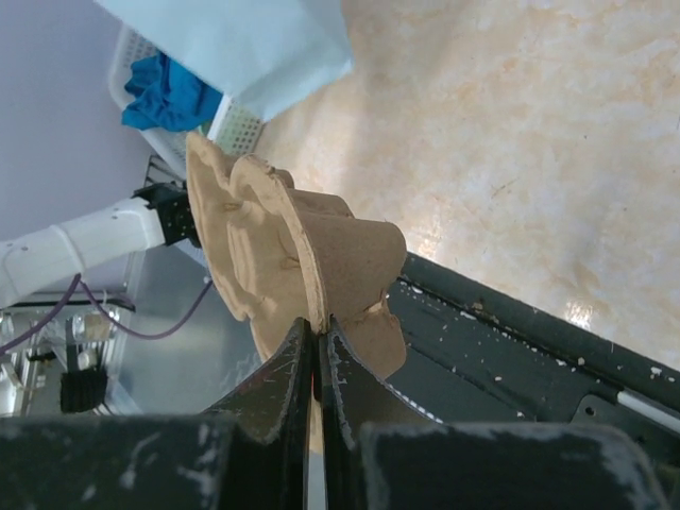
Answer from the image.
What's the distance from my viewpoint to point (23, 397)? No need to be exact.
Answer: 126 cm
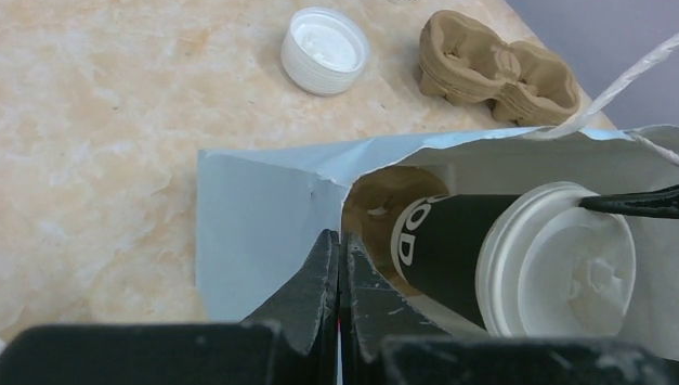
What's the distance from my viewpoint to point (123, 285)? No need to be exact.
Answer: 36 cm
